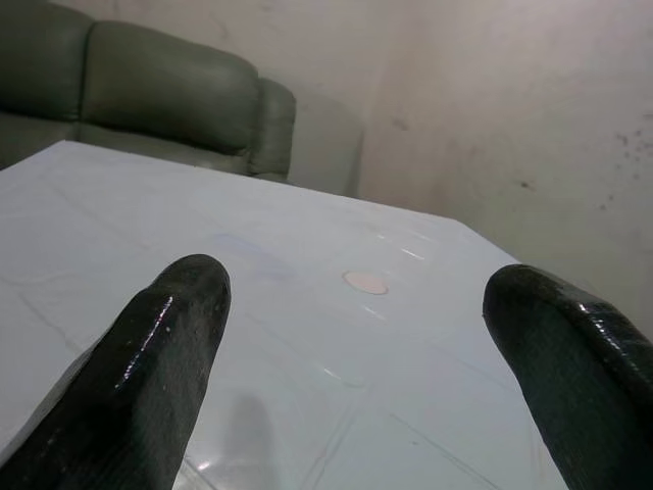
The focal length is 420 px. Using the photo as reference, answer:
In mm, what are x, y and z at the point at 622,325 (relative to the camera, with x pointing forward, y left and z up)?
(68, -47, -13)

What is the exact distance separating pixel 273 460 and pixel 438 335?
0.21 m

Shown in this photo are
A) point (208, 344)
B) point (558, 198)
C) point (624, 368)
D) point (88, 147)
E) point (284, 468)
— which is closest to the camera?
point (624, 368)

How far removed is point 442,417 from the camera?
0.26m

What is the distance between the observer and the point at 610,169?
2.746ft

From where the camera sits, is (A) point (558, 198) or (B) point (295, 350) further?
(A) point (558, 198)

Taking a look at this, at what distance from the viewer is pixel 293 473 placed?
188mm

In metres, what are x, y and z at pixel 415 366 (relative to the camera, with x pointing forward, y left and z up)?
(0.301, -0.059, -0.089)

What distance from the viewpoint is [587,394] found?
6.8cm

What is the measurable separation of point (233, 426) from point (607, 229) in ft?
2.86

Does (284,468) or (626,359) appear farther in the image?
(284,468)

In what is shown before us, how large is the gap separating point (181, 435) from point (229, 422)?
145 millimetres

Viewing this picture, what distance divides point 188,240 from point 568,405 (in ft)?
1.25

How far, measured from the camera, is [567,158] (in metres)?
0.92

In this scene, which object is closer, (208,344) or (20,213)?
(208,344)

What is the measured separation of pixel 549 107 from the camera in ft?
3.21

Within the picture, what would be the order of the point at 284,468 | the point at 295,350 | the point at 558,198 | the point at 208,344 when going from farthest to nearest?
the point at 558,198
the point at 295,350
the point at 284,468
the point at 208,344

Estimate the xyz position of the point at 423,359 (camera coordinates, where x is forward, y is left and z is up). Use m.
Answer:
(0.314, -0.068, -0.088)

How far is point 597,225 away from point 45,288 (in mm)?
925

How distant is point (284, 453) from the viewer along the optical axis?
0.20 metres

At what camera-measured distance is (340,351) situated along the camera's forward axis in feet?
0.96

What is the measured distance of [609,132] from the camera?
84.8 centimetres

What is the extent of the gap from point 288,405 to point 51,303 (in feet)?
0.53
